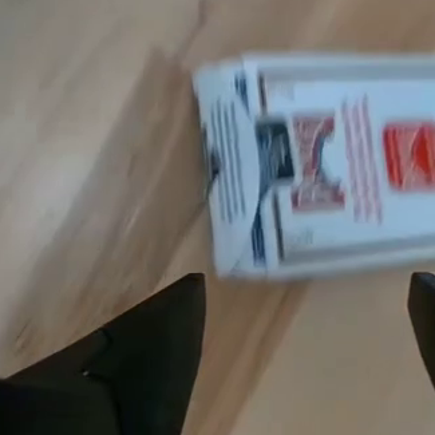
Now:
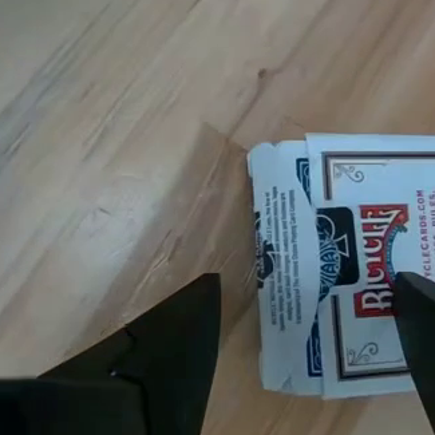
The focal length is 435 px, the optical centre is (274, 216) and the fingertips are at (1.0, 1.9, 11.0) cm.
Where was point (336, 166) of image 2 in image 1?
[270, 84]
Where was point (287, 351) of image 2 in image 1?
[235, 240]
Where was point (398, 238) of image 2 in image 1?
[326, 144]
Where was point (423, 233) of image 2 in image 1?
[348, 139]
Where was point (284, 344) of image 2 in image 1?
[232, 235]
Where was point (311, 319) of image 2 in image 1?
[254, 212]
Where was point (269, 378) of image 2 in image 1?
[221, 264]
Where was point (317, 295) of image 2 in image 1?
[258, 193]
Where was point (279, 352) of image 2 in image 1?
[228, 242]
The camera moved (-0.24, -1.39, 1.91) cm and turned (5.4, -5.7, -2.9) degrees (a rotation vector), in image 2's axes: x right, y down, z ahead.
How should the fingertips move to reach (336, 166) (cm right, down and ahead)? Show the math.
In image 1: (270, 84)
Lens distortion: small
With the camera's turn undone = (270, 84) rotated by (-5.4, 5.7, 2.9) degrees = (319, 128)
Disparity in y = 128 - 166 = -38 px
Pixels from centre = 128 - 216 = -88 px
Depth = (focal length · move down - pixels from centre · move ahead) / disparity = (435 · (-1.39) - (-88) · 1.91) / (-38) = (-604.65 - (-168.08)) / (-38) = -436.57 / (-38) = 11.5 cm
Right of the camera = (x - centre x) · depth / focal length = (336 - 274) · 11.5 / 435 = 1.6 cm
Down from the camera = (y - centre y) · depth / focal length = (166 - 216) · 11.5 / 435 = -1.3 cm
Offset = (right, down, depth) - fingertips = (1.6, -1.3, 11.5) - (1.0, 1.9, 11.0) = (0.6, -3.2, 0.5) cm
Would the fingertips close on that exact spot? no
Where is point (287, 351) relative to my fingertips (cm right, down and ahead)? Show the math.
In image 1: (235, 240)
Lens distortion: small
With the camera's turn undone = (235, 240) rotated by (-5.4, 5.7, 2.9) degrees = (276, 280)
Disparity in y = 280 - 351 = -71 px
Pixels from centre = 280 - 216 = 64 px
Depth = (focal length · move down - pixels from centre · move ahead) / disparity = (435 · (-1.39) - 64 · 1.91) / (-71) = (-604.65 - 122.24) / (-71) = -726.89 / (-71) = 10.2 cm
Right of the camera = (x - centre x) · depth / focal length = (287 - 274) · 10.2 / 435 = 0.3 cm
Down from the camera = (y - centre y) · depth / focal length = (351 - 216) · 10.2 / 435 = 3.2 cm
Offset = (right, down, depth) - fingertips = (0.3, 3.2, 10.2) - (1.0, 1.9, 11.0) = (-0.7, 1.3, -0.8) cm
Would the fingertips close on that exact spot? yes
